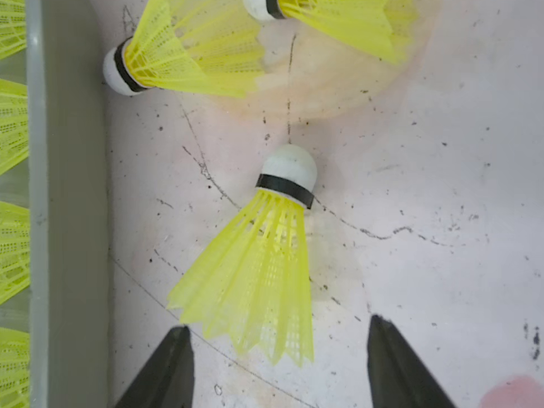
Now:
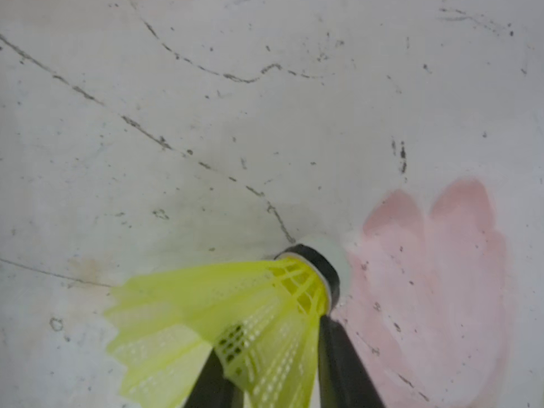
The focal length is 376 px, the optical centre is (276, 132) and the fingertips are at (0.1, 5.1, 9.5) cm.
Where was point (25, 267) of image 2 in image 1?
[205, 341]
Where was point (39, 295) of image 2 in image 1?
[210, 364]
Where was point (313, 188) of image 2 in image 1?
[432, 348]
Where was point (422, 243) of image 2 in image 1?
out of view
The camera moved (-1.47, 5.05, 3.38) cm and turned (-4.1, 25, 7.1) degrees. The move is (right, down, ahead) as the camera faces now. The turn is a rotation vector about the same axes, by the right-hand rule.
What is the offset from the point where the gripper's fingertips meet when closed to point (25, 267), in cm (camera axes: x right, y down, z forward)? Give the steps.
Same point in image 1: (205, 341)
Lens distortion: small, but non-square pixels can throw off triangulation
Depth: about 13.3 cm
Right of the camera: about -8.9 cm
Down from the camera: about 4.5 cm
Offset = (right, down, depth) - fingertips = (-8.9, 4.5, 13.3) - (0.1, 5.1, 9.5) = (-9.0, -0.6, 3.8) cm
Would closing now pinch that exact spot? no
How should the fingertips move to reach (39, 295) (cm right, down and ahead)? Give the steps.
Same point in image 1: (210, 364)
Lens distortion: small, but non-square pixels can throw off triangulation
Depth: about 13.4 cm
Right of the camera: about -8.5 cm
Down from the camera: about 5.4 cm
Offset = (right, down, depth) - fingertips = (-8.5, 5.4, 13.4) - (0.1, 5.1, 9.5) = (-8.6, 0.3, 3.9) cm
Would closing now pinch that exact spot? no
